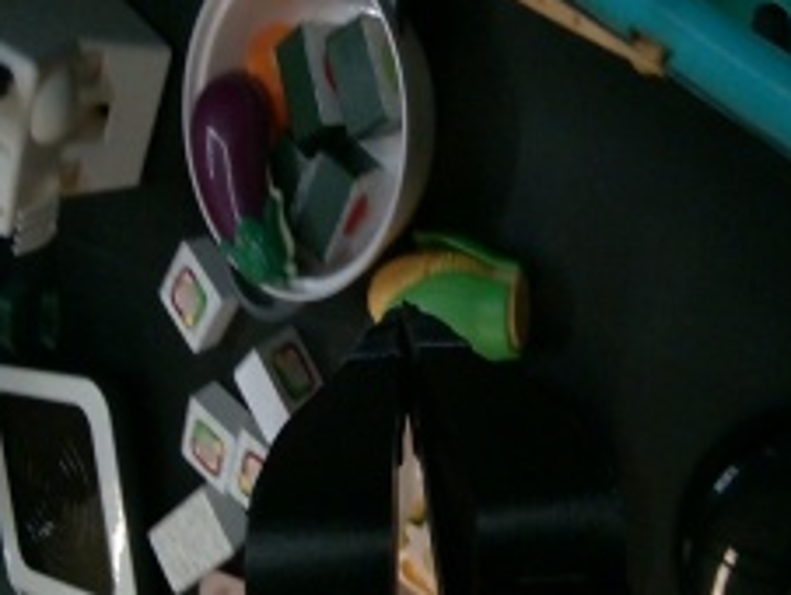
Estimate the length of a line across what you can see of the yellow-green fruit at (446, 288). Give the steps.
True size ≈ 6.3 cm
Edge pixels: (384, 266), (526, 316)
Apparent size = √((526 - 384)² + (316 - 266)²) = 151 px
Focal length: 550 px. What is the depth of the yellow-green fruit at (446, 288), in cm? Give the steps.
Depth = focal length × true size / apparent size = 550 × 6.3 / 151 = 22.9 cm
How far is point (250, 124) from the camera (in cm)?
23.3
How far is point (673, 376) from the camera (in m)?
0.222
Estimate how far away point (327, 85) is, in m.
0.237
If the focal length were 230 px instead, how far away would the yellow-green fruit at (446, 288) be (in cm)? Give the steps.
Depth = focal length × true size / apparent size = 230 × 6.3 / 151 = 9.6 cm
